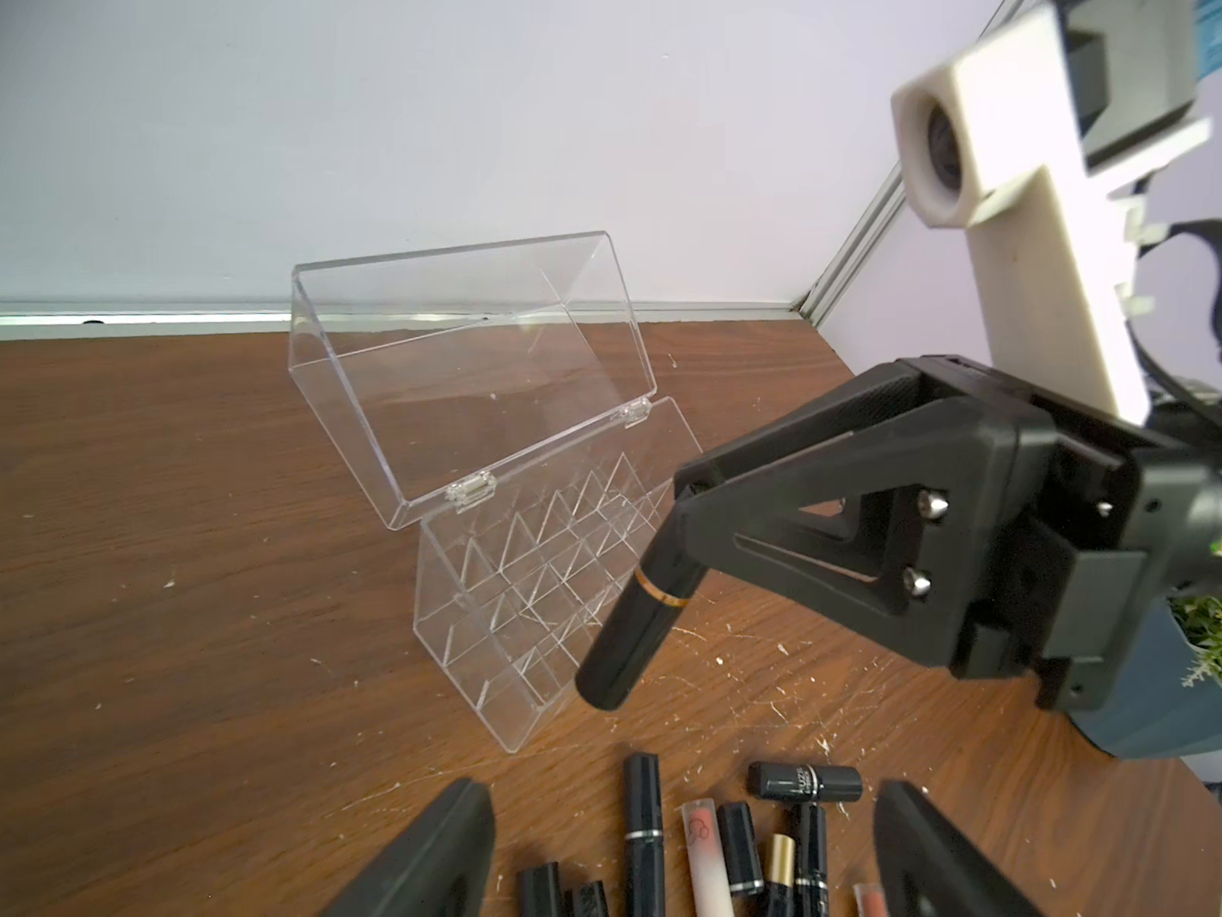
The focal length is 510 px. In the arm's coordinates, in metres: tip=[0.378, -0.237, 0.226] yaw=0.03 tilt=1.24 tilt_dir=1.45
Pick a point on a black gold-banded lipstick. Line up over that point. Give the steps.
Black gold-banded lipstick: at (632, 628)
Spot straight below the gripper: below the picture
Gap right in the picture ≈ 0.004 m
Gap up in the picture ≈ 0.054 m
Picture right, in the arm's axes = (cos(yaw), sin(yaw)) = (cos(0.03), sin(0.03)) = (1.000, 0.030)
Picture up, in the arm's axes = (-sin(yaw), cos(yaw)) = (-0.030, 1.000)
Move = gap right · picture right + gap up · picture up = 0.004 · (1.000, 0.030) + 0.054 · (-0.030, 1.000) = (0.002, 0.054) m
Goal = tip + move = (0.378, -0.237) + (0.002, 0.054) = (0.380, -0.183) m
Distance to move = √(0.002² + 0.054²) = 0.054 m
Lined up before moving (within 0.02 m)? 0.054 ≥ 0.02, so no
